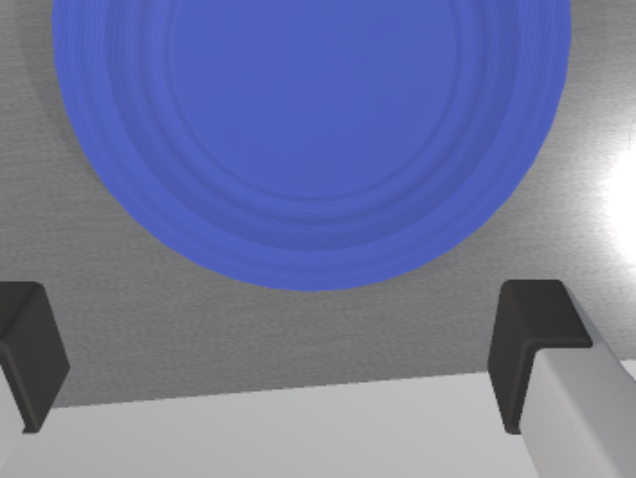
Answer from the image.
Q1. Which one is closer up, point column 245, row 419 or point column 498, row 156?
A1. Point column 498, row 156, it seems.

Q2. Which one is closer up, the plate at column 310, row 36 or point column 618, row 195?
A2. The plate at column 310, row 36, it seems.

Q3. Which one is closer up, point column 503, row 143 or point column 63, row 327?
A3. Point column 503, row 143, it seems.

Q4. Which one is closer up, point column 101, row 473 or point column 343, row 116?
A4. Point column 343, row 116, it seems.

Q5. If you measured straight from the plate at column 310, row 36 to point column 63, row 327 with a ruler, what would you get?
A5. ~24.9 centimeters

Q6. Tell me the distance between point column 245, row 419 and point column 618, row 195.
A6. I get 101.8 centimeters.

Q7. What's the straight distance from point column 101, row 473 over to point column 498, row 156?
A7. Close to 124.2 centimeters.

